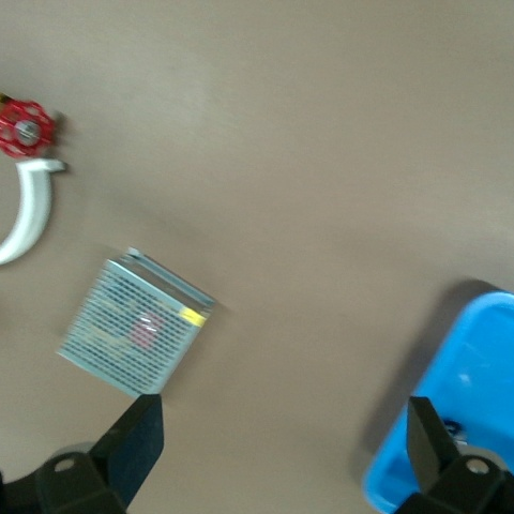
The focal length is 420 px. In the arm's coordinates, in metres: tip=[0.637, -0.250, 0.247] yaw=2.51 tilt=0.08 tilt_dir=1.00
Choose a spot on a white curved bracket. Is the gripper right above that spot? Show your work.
White curved bracket: at (34, 171)
Going straight down, the gripper lands at: (299, 281)
Gap right in the picture ≈ -0.237 m
Gap up in the picture ≈ 0.111 m
Picture right, in the arm's axes = (cos(yaw), sin(yaw)) = (cos(2.51), sin(2.51)) = (-0.807, 0.590)
Picture up, in the arm's axes = (-sin(yaw), cos(yaw)) = (-0.590, -0.807)
Move = gap right × picture right + gap up × picture up = -0.237 × (-0.807, 0.590) + 0.111 × (-0.590, -0.807) = (0.126, -0.229) m
Goal = tip + move = (0.637, -0.250) + (0.126, -0.229) = (0.763, -0.479) m
Distance to move = √(0.126² + (-0.229)²) = 0.261 m
Lined up (within 0.02 m)? 0.261 ≥ 0.02, so no
